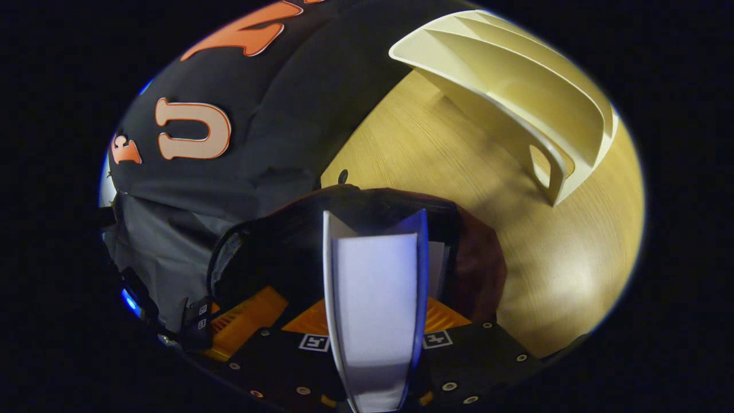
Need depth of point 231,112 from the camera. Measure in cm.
Relative to the camera, point 231,112 sits at a depth of 29.9 cm.
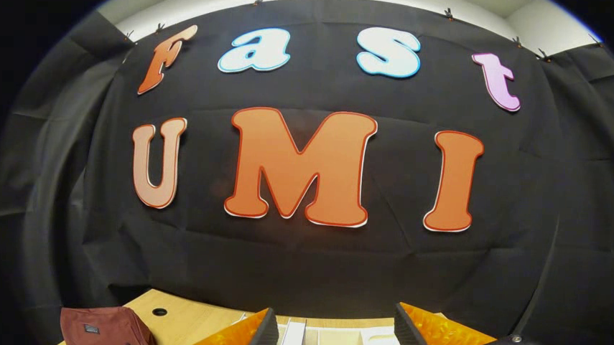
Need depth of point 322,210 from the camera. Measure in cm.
Relative to the camera, point 322,210 sits at a depth of 52.8 cm.
